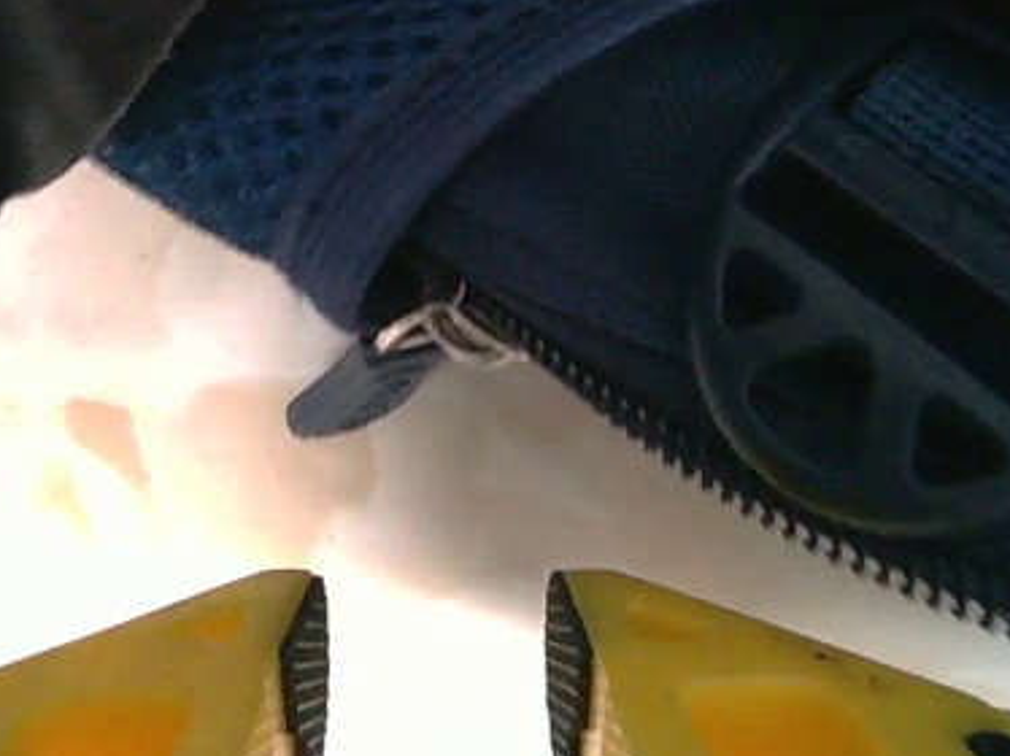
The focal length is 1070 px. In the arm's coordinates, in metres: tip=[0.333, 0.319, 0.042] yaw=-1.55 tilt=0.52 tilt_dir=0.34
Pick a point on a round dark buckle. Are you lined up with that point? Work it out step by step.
Round dark buckle: at (919, 346)
Going straight down, the gripper lands at: (485, 533)
Error right in the picture ≈ 0.036 m
Error up in the picture ≈ 0.026 m
Picture right, in the arm's axes = (cos(yaw), sin(yaw)) = (cos(-1.55), sin(-1.55)) = (0.021, -1.000)
Picture up, in the arm's axes = (-sin(yaw), cos(yaw)) = (1.000, 0.021)
Move = error right · picture right + error up · picture up = 0.036 · (0.021, -1.000) + 0.026 · (1.000, 0.021) = (0.027, -0.035) m
Target = tip + move = (0.333, 0.319) + (0.027, -0.035) = (0.360, 0.284) m
Distance to move = √(0.027² + (-0.035)²) = 0.044 m
Lined up (within 0.02 m)? 0.044 ≥ 0.02, so no
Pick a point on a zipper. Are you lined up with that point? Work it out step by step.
Zipper: at (703, 427)
Going straight down, the gripper lands at: (485, 533)
Error right in the picture ≈ 0.021 m
Error up in the picture ≈ 0.020 m
Picture right, in the arm's axes = (cos(yaw), sin(yaw)) = (cos(-1.55), sin(-1.55)) = (0.021, -1.000)
Picture up, in the arm's axes = (-sin(yaw), cos(yaw)) = (1.000, 0.021)
Move = error right · picture right + error up · picture up = 0.021 · (0.021, -1.000) + 0.020 · (1.000, 0.021) = (0.020, -0.021) m
Target = tip + move = (0.333, 0.319) + (0.020, -0.021) = (0.353, 0.298) m
Distance to move = √(0.020² + (-0.021)²) = 0.029 m
Lined up (within 0.02 m)? 0.029 ≥ 0.02, so no
